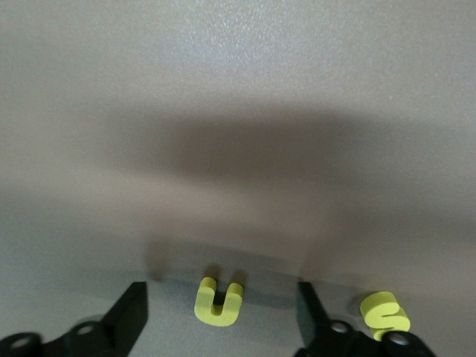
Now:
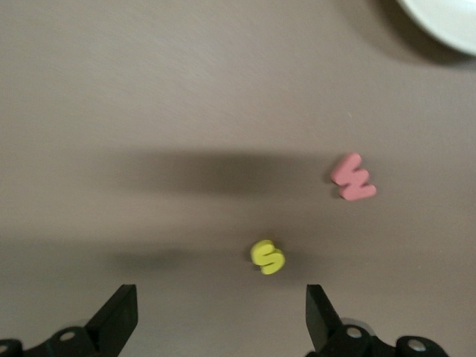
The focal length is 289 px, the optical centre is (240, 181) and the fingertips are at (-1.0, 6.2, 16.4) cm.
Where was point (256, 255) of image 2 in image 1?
[370, 313]
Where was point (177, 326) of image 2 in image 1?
out of view
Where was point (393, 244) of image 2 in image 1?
out of view
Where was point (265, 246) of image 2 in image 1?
[389, 305]
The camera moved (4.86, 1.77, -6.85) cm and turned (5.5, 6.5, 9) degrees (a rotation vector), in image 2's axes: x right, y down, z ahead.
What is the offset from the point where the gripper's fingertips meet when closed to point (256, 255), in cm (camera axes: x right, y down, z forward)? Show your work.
In image 1: (370, 313)
Lens distortion: small
Without the rotation = (370, 313) rotated by (-5.5, -6.5, -9) degrees = (358, 321)
Disparity in x = 358 - 256 = 102 px
Pixels from centre = 358 - 240 = 118 px
Depth = (focal length · move right - pixels from centre · move ahead) / disparity = (289 · 4.86 - 118 · (-6.85)) / 102 = (1404.54 - (-808.3)) / 102 = 2212.84 / 102 = 21.7 cm
Right of the camera = (x - centre x) · depth / focal length = (256 - 240) · 21.7 / 289 = 1.2 cm
Down from the camera = (y - centre y) · depth / focal length = (255 - 181) · 21.7 / 289 = 5.6 cm
From the fingertips = (right, down, depth) - fingertips = (1.2, 5.6, 21.7) - (-1.0, 6.2, 16.4) = (2.2, -0.6, 5.3) cm
Between the fingers? no
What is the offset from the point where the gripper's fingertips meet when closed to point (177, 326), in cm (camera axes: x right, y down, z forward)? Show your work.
In image 1: out of view, so can't triangulate
Depth ≈ 23.0 cm
Right of the camera = (x - centre x) · depth / focal length = (177 - 240) · 23.0 / 289 = -5.0 cm
Down from the camera = (y - centre y) · depth / focal length = (326 - 181) · 23.0 / 289 = 11.5 cm
From the fingertips = (right, down, depth) - fingertips = (-5.0, 11.5, 23.0) - (-1.0, 6.2, 16.4) = (-4.0, 5.3, 6.6) cm
Between the fingers? no
